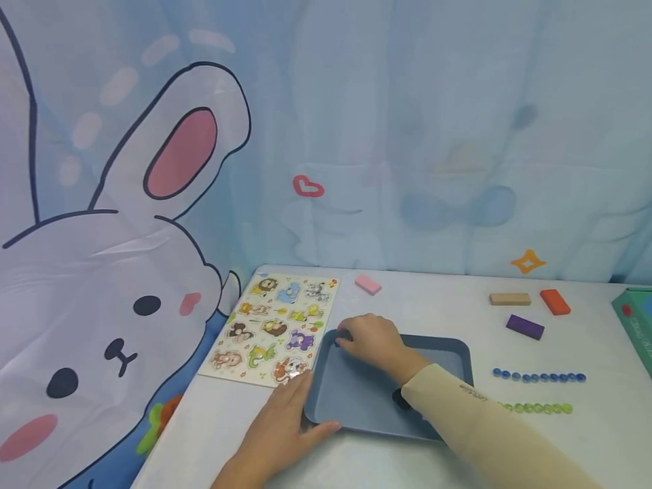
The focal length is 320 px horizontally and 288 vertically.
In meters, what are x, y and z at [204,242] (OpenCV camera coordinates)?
(-0.226, -0.003, 0.620)

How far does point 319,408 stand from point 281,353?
0.464 feet

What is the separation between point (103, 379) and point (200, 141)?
0.426 meters

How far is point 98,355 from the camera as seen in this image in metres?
0.483

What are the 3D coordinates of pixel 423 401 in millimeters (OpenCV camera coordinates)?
(131, 235, 429)

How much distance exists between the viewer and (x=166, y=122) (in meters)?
0.488

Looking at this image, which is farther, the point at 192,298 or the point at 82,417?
the point at 192,298

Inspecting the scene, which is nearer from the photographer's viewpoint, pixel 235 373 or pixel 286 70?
pixel 286 70

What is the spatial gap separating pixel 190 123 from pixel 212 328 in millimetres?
450

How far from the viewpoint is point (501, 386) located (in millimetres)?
533

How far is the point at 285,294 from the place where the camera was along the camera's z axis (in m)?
0.787

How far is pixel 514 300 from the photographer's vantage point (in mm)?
647

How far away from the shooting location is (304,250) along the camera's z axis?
2.674 ft

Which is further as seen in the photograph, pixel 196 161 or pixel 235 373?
pixel 235 373

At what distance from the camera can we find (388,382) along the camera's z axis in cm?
56.7

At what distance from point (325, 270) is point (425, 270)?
245 millimetres

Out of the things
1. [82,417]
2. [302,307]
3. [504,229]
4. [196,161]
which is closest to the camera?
[82,417]

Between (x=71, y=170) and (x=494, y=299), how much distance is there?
751mm

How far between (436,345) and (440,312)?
0.088m

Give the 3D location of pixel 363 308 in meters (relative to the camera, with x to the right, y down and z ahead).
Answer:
(0.083, 0.157, 0.712)

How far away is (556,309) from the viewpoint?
2.034ft

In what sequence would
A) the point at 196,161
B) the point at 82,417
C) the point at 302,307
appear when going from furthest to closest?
the point at 302,307, the point at 196,161, the point at 82,417

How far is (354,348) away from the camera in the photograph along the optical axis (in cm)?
54.5
